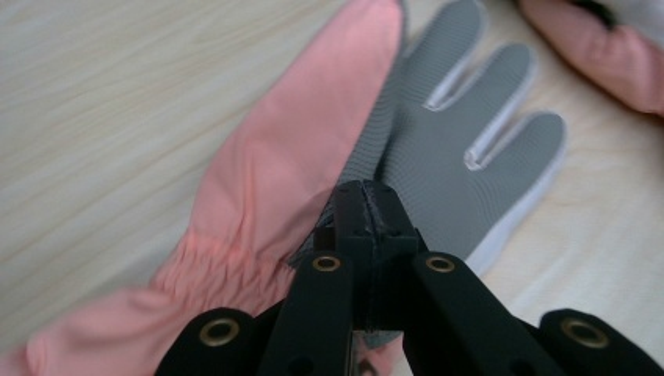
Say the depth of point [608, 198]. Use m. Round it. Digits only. 0.16
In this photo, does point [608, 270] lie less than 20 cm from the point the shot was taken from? yes
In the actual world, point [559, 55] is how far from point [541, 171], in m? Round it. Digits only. 0.08
